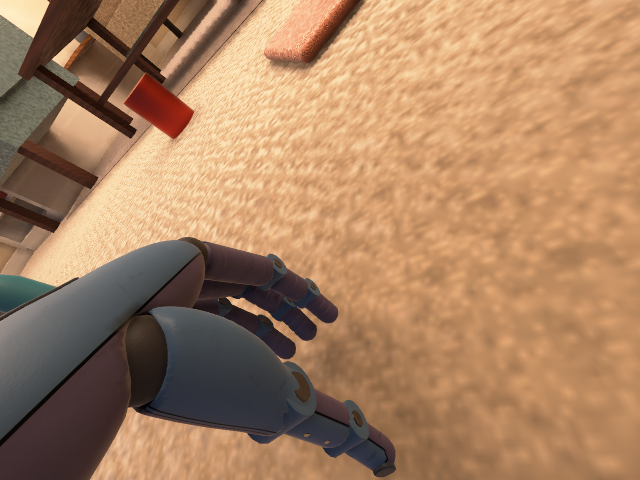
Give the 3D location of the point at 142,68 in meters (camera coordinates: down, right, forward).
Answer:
(-1.056, -1.093, 1.892)

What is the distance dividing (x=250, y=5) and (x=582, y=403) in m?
1.414

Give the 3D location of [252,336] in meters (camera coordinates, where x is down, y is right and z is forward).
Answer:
(0.031, -0.022, 0.099)

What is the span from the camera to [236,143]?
550 mm

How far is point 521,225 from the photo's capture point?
0.175 m

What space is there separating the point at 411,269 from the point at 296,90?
1.279 feet

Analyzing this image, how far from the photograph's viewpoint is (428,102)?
0.273 meters

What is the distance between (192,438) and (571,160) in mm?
347

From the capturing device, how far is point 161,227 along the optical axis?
0.605 meters

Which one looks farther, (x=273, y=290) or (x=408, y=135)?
(x=408, y=135)

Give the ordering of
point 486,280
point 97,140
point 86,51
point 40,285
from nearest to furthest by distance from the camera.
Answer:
1. point 486,280
2. point 40,285
3. point 97,140
4. point 86,51

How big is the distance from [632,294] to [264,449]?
0.229 metres

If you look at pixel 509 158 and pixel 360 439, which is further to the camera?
pixel 509 158

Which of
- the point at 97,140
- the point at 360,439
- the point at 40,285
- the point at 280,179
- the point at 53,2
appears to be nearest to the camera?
the point at 360,439

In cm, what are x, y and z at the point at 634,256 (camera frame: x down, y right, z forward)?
(0.7, 14.1, 13.8)

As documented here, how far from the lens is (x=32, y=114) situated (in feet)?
5.403

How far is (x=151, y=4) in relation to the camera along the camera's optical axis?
85.63 inches

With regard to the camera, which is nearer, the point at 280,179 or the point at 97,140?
the point at 280,179

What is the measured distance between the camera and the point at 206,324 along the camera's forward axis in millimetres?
86

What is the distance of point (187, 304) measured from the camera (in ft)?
0.344

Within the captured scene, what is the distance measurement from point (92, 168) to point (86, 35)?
3.803 ft

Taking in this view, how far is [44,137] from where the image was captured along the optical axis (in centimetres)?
217.4

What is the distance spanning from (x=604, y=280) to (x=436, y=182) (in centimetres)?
11.5
